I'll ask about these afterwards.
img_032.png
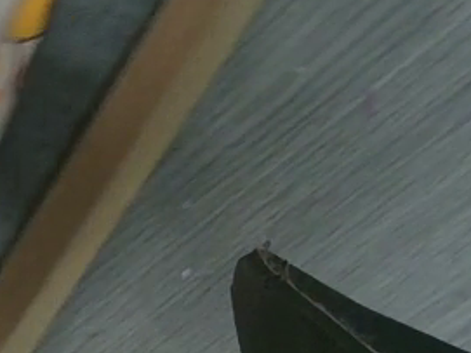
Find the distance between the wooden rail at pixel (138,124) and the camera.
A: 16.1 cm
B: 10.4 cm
A: 16.1 cm

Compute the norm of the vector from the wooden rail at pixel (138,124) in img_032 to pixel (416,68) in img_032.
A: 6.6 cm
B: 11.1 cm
B: 11.1 cm

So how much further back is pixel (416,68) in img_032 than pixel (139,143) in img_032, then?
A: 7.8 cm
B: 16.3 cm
A: 7.8 cm

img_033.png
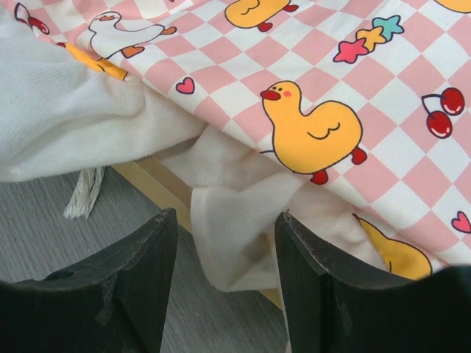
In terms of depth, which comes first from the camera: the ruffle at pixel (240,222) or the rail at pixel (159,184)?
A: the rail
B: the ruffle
B: the ruffle

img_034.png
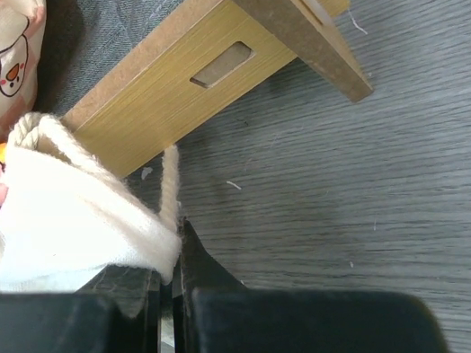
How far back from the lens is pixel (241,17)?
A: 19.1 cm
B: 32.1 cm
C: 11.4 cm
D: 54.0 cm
C: 11.4 cm

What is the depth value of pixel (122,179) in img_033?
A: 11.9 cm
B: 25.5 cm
B: 25.5 cm

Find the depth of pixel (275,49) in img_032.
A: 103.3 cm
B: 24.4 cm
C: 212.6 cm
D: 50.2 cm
B: 24.4 cm

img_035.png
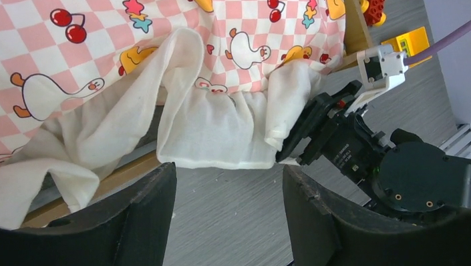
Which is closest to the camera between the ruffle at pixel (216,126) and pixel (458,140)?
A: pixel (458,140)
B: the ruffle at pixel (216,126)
B: the ruffle at pixel (216,126)

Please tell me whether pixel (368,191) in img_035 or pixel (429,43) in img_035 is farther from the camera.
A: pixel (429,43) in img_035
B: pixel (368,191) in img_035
A: pixel (429,43) in img_035

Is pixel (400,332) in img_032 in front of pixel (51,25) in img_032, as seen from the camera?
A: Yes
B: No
A: Yes

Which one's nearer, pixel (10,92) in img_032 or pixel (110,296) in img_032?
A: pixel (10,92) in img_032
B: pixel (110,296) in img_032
A: pixel (10,92) in img_032

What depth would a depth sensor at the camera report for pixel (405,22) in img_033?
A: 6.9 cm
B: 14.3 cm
B: 14.3 cm

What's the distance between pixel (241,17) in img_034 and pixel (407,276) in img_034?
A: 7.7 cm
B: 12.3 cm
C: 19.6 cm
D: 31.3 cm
B: 12.3 cm

